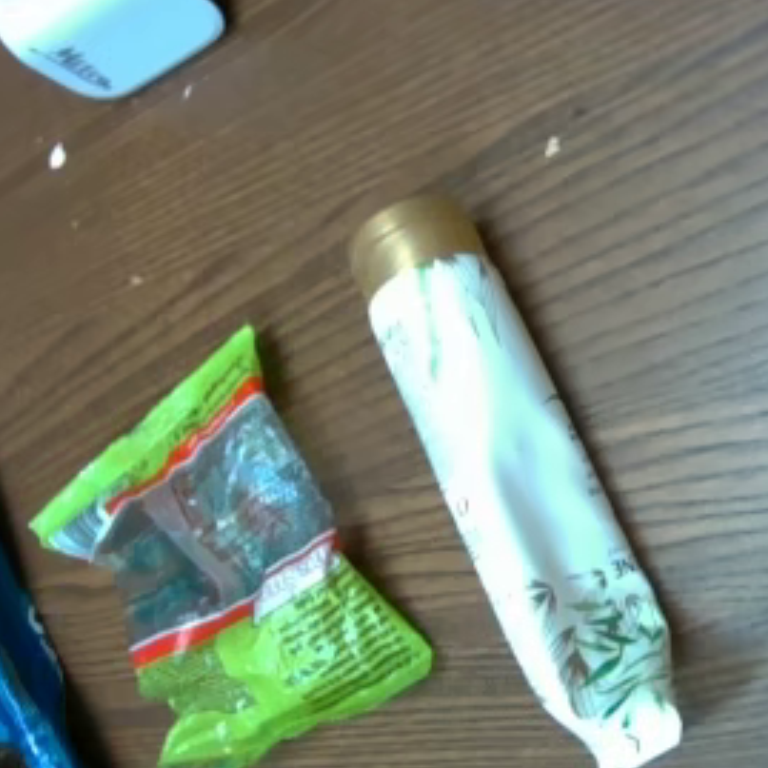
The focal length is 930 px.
Q1. For someone standing across from the camera and looking straight back at it, is the blue packet seen at column 4, row 658 to the left or right of the white tube seen at column 569, row 589?
A1. right

Q2. Which side of the white tube seen at column 569, row 589, left or right, should a spoon go if it must sit between the white tube seen at column 569, row 589 and the blue packet seen at column 4, row 658 in the picture?
A2. left

